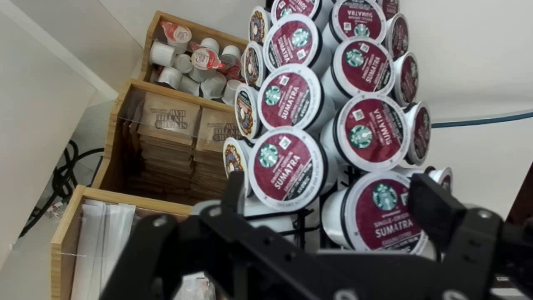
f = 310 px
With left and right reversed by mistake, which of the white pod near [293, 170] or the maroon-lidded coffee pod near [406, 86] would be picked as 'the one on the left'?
The maroon-lidded coffee pod
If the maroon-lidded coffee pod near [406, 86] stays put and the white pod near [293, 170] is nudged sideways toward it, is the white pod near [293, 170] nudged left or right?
Right
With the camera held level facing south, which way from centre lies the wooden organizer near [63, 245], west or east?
East
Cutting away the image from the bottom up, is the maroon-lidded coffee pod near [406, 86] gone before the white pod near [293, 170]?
No
